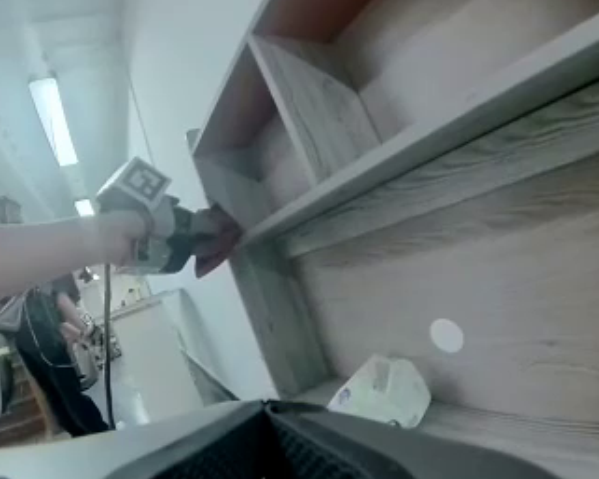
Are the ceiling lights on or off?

The ceiling lights are on.

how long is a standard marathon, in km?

About 42.2 km

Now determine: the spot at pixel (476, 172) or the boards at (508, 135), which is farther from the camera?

spot at pixel (476, 172)

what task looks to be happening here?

Someone seems to be using a marker-tagged hand-held device to put a dark reddish item into a shelf, or take it out.

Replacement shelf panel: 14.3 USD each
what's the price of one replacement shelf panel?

One replacement shelf panel costs 14.3 USD.

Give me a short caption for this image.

A tilted view of a wooden shelf unit, with an arm holding a device with a square black-and-white marker against it.

